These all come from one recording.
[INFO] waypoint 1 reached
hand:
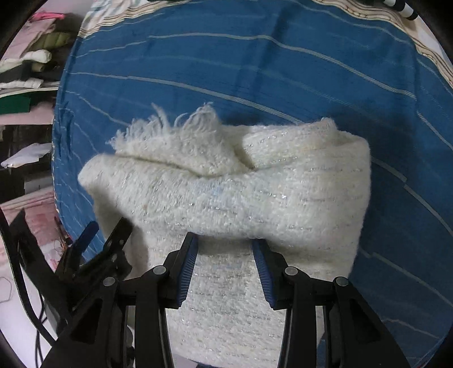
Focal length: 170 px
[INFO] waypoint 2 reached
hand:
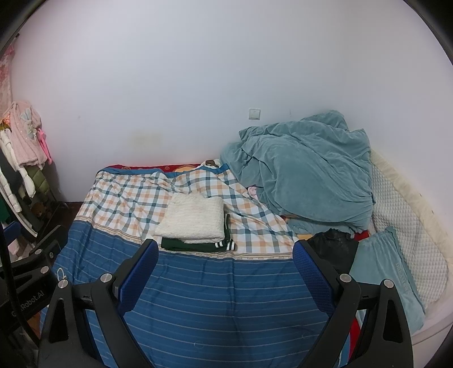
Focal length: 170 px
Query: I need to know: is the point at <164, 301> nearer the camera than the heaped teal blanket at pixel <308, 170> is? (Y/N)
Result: Y.
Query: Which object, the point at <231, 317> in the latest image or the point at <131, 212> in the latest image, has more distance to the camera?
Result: The point at <131, 212> in the latest image.
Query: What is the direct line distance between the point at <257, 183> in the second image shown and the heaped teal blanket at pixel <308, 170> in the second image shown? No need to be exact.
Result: 381 mm.
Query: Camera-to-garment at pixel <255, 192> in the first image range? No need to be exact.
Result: 121 mm.
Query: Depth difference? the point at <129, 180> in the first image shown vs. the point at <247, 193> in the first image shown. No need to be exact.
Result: 21 mm.
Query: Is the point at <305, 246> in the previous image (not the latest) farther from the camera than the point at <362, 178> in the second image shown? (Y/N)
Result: N.
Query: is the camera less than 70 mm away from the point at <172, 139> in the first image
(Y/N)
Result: N.
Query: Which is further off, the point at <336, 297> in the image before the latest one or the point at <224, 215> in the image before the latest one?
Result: The point at <224, 215> in the image before the latest one.
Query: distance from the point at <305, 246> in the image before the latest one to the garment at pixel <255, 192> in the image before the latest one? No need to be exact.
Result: 57 mm.
